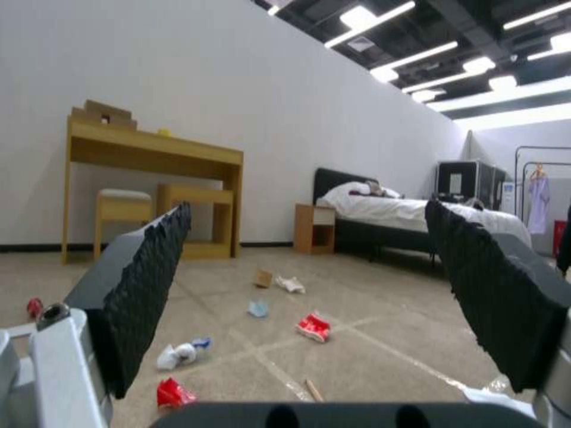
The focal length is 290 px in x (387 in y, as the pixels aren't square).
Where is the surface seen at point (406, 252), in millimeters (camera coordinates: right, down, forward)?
(1728, 422, 4187)

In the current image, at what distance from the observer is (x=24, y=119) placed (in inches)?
84.16

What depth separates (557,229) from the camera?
479.3cm

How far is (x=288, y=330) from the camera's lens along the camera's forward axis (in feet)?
4.412

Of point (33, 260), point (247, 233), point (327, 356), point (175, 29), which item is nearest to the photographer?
point (327, 356)

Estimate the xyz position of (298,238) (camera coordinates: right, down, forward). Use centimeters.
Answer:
(13.9, 21.7, 342.7)

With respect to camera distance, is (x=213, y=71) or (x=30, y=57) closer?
(x=30, y=57)

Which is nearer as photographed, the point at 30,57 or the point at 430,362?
the point at 430,362

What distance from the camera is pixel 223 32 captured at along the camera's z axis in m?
3.019

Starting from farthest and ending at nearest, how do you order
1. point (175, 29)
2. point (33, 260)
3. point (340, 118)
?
point (340, 118) → point (175, 29) → point (33, 260)

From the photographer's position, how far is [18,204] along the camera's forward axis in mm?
2139

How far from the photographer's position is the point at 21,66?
211.5 cm

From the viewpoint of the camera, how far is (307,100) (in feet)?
12.349

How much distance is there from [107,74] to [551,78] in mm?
8117

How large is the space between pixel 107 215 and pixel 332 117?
9.755 ft

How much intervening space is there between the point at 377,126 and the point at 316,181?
4.917 feet

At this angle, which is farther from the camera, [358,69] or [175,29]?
[358,69]

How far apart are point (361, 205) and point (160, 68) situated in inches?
91.60

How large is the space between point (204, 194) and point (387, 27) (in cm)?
551.2

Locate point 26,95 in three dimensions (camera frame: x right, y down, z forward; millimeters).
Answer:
(-1939, -658, 2137)

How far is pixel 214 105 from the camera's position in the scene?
118.19 inches

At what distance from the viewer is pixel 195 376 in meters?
0.944

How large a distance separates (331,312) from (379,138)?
3.632 m
